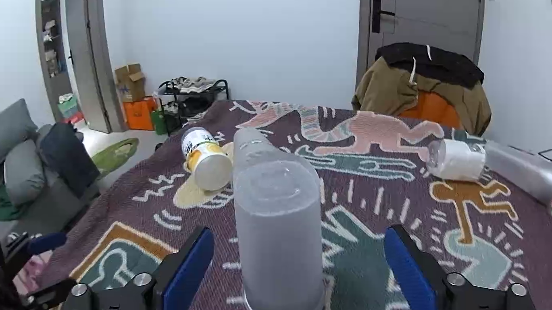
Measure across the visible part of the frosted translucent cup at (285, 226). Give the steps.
Physical span ≈ 5.4 cm
Edge pixels: (236, 228), (321, 225)
Apparent span = sqrt((321 - 236)^2 + (228 - 225)^2) = 85 px
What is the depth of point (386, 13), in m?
1.348
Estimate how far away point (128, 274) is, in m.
0.226
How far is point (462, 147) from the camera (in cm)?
35.2
